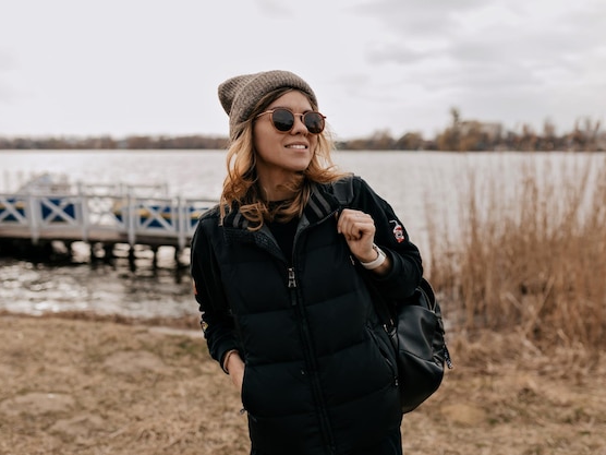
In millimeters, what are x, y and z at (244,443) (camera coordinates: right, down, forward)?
(-340, 1258, 3152)

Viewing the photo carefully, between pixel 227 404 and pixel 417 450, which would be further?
pixel 227 404

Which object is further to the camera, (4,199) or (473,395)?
(4,199)

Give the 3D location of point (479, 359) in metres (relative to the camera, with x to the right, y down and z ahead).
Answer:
(1.51, 1.13, 4.64)

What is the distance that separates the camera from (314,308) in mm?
1449

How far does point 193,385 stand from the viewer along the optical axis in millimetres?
3952

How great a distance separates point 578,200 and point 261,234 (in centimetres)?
518

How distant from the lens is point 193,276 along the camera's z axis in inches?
67.5

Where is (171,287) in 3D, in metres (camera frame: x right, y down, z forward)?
(-2.91, 1.33, 11.99)

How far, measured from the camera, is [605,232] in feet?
17.2

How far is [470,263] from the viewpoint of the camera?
268 inches

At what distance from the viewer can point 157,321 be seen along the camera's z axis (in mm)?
6684

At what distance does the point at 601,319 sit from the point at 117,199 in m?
13.2

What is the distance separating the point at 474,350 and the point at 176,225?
34.2 feet

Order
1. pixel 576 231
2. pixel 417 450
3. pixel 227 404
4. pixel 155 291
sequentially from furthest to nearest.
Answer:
pixel 155 291 → pixel 576 231 → pixel 227 404 → pixel 417 450

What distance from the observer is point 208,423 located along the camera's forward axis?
3.35 meters

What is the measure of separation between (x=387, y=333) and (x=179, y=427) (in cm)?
216

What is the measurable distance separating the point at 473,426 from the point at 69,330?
3886mm

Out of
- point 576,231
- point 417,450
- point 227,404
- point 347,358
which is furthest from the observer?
point 576,231

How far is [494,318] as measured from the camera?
6.32 metres

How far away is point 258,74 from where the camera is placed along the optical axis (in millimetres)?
1568

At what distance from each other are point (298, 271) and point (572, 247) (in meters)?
4.89
